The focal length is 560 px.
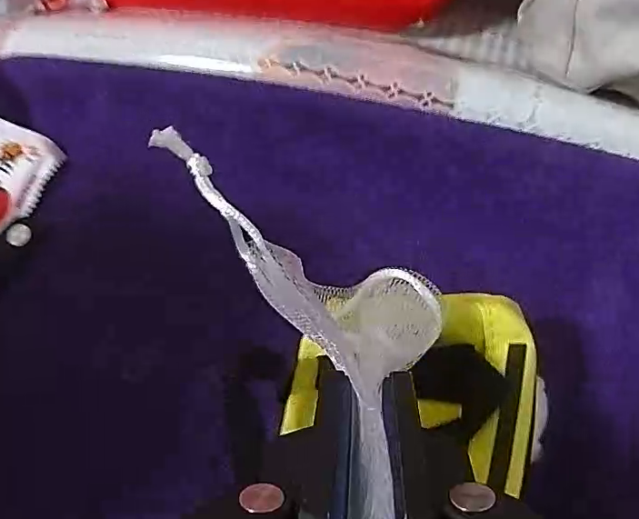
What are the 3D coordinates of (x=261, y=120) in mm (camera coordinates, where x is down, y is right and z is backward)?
(-55, -24, -219)

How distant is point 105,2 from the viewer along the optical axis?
0.329 metres

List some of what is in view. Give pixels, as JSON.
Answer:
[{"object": "white mesh net", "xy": [263, 253]}]

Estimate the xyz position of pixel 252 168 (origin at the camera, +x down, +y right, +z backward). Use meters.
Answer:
(-0.037, -0.027, -0.224)

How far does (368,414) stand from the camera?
101mm

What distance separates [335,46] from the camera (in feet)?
0.747

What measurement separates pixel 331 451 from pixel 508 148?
14.1 cm

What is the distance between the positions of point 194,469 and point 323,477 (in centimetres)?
10.4

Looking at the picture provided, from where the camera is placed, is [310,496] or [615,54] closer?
[310,496]

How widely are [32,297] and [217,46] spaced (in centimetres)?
13.4

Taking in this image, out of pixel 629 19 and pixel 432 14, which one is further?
pixel 432 14

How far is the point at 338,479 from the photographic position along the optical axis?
0.265 feet

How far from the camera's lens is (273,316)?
0.648ft

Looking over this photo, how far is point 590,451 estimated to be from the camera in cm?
14.4

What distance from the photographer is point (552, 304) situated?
0.573ft

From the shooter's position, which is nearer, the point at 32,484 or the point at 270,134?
the point at 32,484

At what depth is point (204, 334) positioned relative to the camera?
197mm

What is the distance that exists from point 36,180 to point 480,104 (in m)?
0.198
